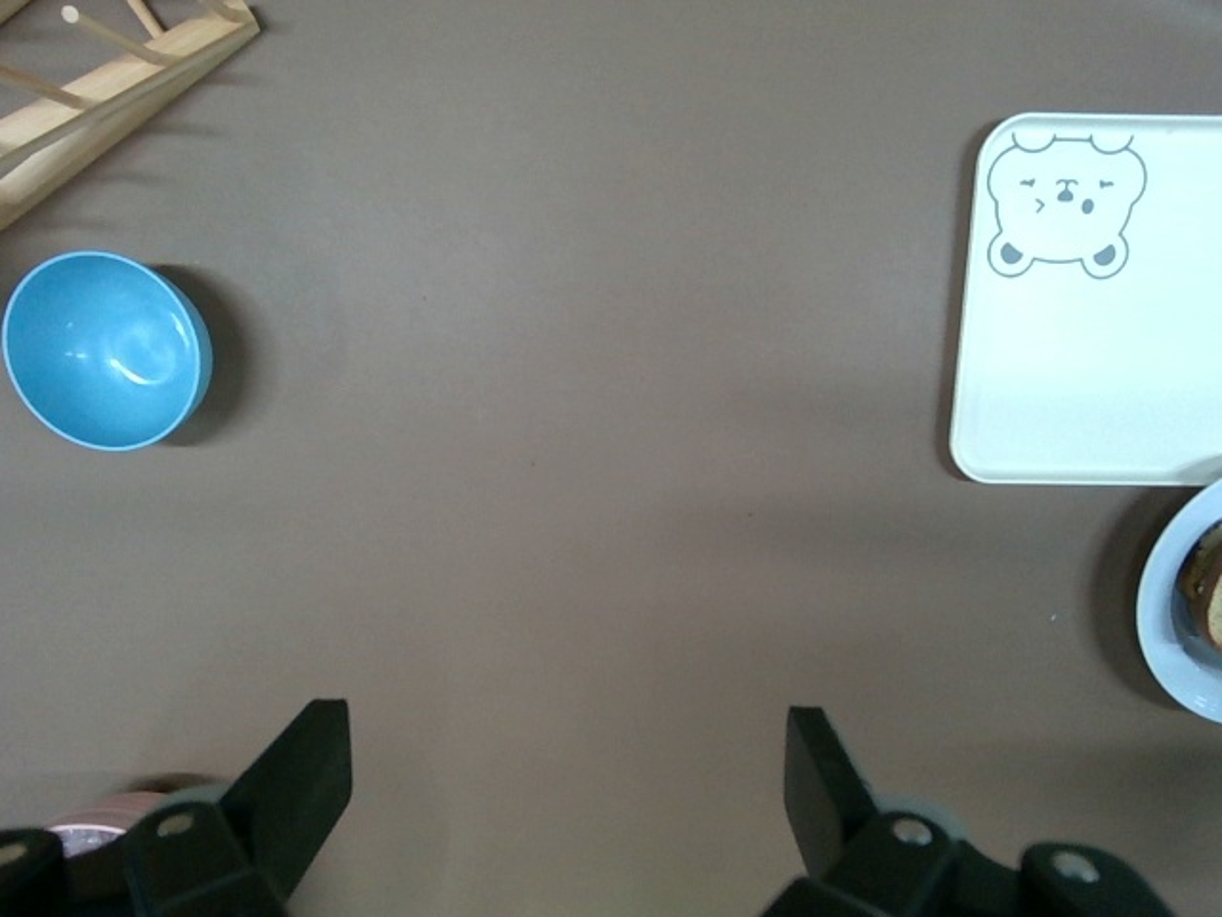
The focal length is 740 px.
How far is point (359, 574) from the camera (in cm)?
58.6
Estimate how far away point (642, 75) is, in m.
0.521
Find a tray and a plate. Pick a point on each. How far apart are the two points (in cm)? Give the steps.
Tray: pixel (1089, 381), depth ≈ 56.2 cm
Plate: pixel (1180, 658), depth ≈ 57.6 cm
Difference in the image plane ≈ 23.1 cm
Depth difference = 57.6 - 56.2 = 1.4 cm
Distance = √(difference in the image plane² + depth difference²) = √(23.1² + 1.4²) = 23.1 cm
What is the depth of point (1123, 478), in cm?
57.6
